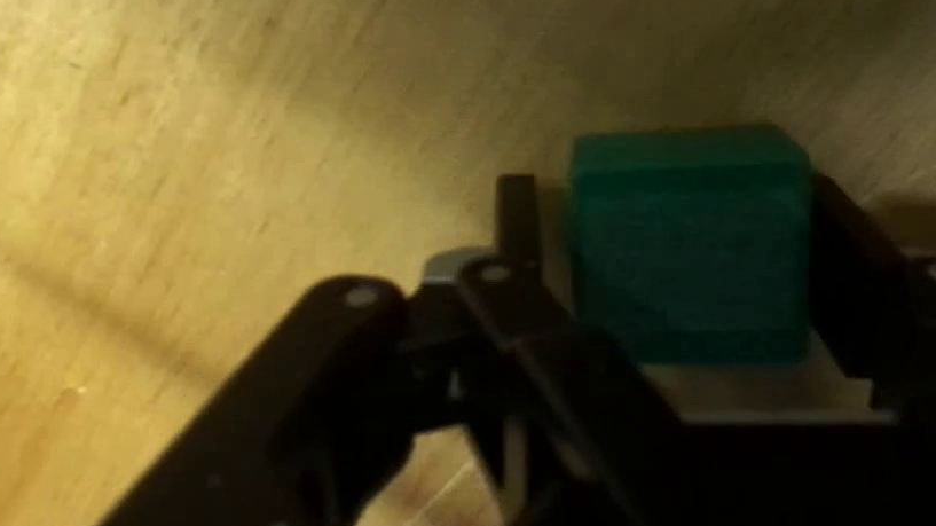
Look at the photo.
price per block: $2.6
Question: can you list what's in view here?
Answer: a green block, a black gripper, a wooden surface

Question: How far does the camera sit from the green block at [693, 254]? Use cm.
Answer: 14.7 centimeters

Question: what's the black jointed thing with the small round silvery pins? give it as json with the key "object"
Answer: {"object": "robot gripper"}

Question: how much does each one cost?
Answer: $2.6

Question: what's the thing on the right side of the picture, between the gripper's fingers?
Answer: a green block

